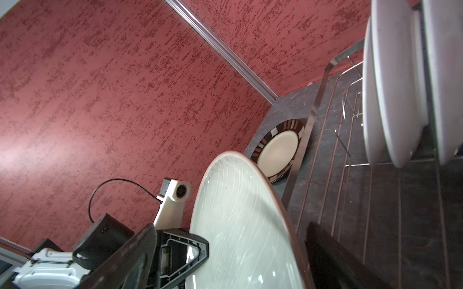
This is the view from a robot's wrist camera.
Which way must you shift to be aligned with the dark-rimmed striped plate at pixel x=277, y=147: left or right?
I'd say right.
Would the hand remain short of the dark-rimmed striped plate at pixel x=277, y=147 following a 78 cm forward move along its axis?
no
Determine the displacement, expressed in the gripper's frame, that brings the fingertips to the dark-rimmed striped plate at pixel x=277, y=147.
It's 15.4 cm to the right, 15.3 cm down and 36.8 cm forward in the gripper's frame.
